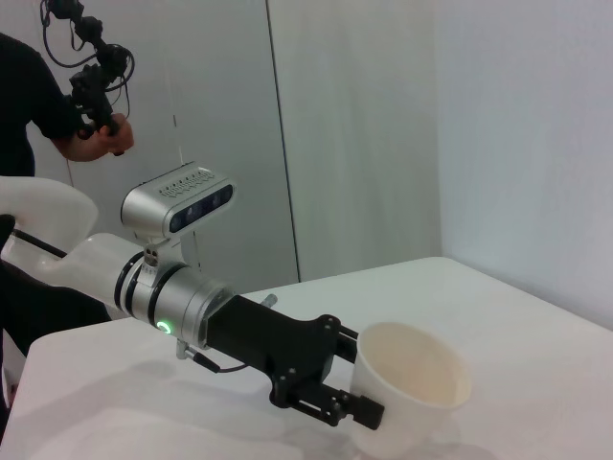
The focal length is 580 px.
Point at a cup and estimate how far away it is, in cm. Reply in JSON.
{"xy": [407, 371], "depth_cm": 44.5}
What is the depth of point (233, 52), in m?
1.862
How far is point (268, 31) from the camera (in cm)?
187.4
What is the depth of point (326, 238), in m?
1.744
